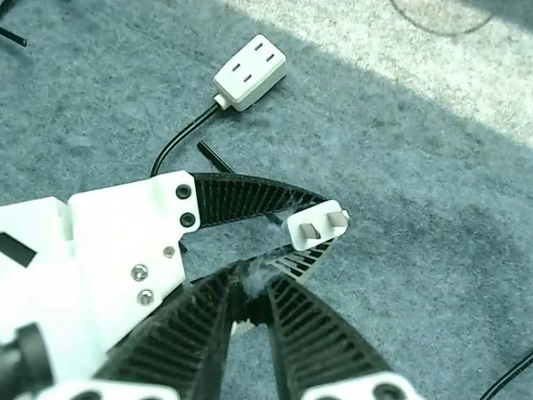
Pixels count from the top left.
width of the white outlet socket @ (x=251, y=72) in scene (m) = 0.034
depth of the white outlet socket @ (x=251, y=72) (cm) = 26.5
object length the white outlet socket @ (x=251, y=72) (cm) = 5.7
